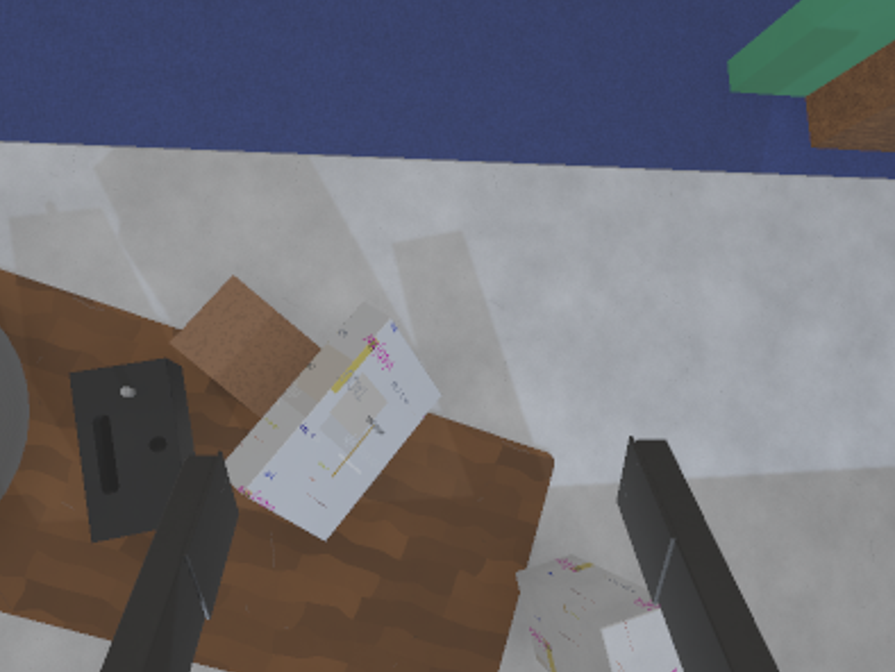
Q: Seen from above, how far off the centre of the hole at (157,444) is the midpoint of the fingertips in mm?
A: approximately 112mm
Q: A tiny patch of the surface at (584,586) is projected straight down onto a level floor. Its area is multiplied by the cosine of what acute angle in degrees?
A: approximately 90°
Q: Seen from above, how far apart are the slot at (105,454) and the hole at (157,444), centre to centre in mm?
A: approximately 31mm
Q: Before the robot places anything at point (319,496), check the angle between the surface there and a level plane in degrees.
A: approximately 53°
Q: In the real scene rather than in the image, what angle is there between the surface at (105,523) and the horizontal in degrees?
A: approximately 0°
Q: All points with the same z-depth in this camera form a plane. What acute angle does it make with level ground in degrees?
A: approximately 16°
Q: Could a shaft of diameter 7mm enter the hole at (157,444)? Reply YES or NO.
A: YES
